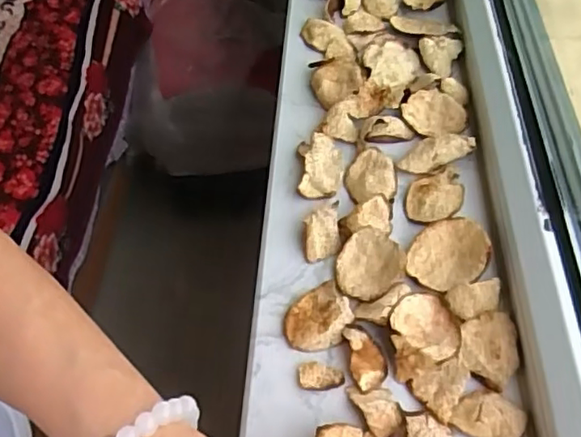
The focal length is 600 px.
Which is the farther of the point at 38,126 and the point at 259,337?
the point at 38,126

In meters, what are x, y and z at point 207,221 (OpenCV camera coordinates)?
(-0.194, 0.005, 1.404)

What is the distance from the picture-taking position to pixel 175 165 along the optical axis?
1.305 metres

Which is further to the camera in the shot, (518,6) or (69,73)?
(69,73)

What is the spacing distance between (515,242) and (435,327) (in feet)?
0.232

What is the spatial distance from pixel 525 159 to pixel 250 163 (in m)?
0.963

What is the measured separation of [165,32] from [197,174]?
0.326 m

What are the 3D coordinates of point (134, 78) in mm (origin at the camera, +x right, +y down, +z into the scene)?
(-322, -290, 1208)

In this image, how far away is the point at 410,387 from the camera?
13.58 inches

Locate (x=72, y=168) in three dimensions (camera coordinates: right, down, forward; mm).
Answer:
(-362, -84, 983)

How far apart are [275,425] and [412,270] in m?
0.125

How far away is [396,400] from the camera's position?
343 millimetres

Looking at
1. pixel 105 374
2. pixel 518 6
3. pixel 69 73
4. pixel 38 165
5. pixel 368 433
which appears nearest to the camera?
pixel 105 374

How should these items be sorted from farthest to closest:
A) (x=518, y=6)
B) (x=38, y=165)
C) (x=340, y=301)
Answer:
1. (x=38, y=165)
2. (x=518, y=6)
3. (x=340, y=301)

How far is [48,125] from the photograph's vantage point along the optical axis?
95.4cm

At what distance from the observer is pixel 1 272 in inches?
12.40

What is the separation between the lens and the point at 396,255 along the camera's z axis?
0.379m

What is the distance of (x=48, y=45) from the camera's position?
3.476 ft

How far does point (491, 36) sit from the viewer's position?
47.5 centimetres

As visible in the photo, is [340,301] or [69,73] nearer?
[340,301]

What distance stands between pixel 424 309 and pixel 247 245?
108.6 cm

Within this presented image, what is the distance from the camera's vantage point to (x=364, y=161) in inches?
17.21

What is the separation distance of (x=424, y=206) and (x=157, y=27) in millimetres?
946
